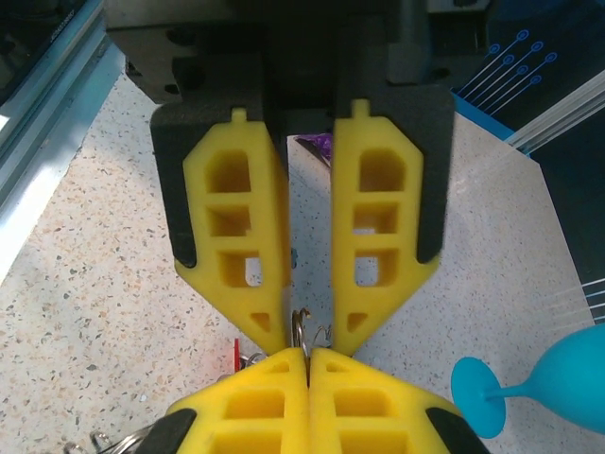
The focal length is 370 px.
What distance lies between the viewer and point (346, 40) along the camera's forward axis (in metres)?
0.08

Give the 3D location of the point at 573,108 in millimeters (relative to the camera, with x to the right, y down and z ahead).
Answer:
(494, -224, 671)

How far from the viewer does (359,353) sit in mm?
321

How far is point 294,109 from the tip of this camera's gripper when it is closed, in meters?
0.08

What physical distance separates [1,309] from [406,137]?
0.24 metres

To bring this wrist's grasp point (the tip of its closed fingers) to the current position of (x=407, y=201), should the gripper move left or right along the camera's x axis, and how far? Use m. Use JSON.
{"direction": "right", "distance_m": 0.023}

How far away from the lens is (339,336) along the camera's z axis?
9.5cm

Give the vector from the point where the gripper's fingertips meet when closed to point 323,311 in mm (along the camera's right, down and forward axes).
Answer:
(16, 36, 229)

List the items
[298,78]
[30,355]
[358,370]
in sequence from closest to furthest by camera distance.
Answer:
[358,370], [298,78], [30,355]

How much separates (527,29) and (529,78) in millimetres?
99

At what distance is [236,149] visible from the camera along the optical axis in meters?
0.09

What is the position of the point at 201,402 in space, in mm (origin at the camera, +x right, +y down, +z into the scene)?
(-18, 31, 66)

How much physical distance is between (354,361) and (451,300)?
369mm

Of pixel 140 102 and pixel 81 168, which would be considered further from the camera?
pixel 140 102

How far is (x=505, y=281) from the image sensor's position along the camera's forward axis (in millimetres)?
483

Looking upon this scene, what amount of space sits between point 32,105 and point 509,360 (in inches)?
20.54

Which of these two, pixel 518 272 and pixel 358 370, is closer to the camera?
pixel 358 370

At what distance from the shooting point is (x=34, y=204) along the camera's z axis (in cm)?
24.5

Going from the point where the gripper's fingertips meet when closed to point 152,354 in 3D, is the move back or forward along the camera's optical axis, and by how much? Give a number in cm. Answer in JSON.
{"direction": "forward", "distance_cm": 14.7}

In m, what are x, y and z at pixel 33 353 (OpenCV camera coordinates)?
(-0.155, 0.070, 0.210)

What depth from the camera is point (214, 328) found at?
267 millimetres

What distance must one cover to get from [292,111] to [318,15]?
0.04 meters

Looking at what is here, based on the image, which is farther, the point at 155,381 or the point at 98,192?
the point at 98,192

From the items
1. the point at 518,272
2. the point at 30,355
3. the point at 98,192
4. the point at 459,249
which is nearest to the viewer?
the point at 30,355

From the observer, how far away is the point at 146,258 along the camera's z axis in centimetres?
26.6

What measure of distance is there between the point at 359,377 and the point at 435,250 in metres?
0.04

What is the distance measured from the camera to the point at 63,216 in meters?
0.25
